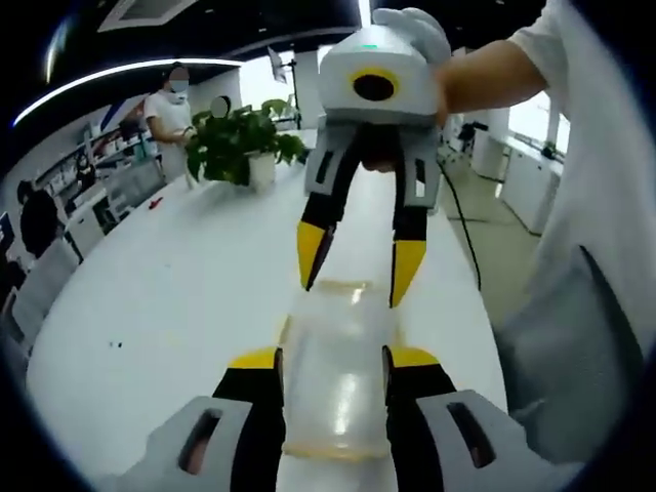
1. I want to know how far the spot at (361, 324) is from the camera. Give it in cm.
Around 27.2 centimetres
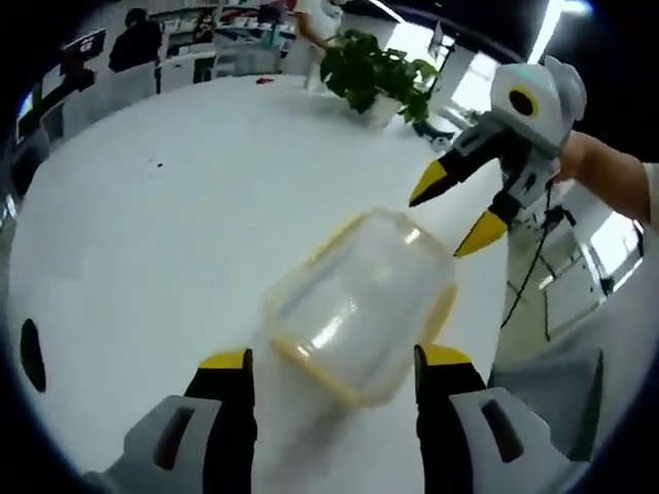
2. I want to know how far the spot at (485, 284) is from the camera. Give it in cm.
Around 31.1 centimetres
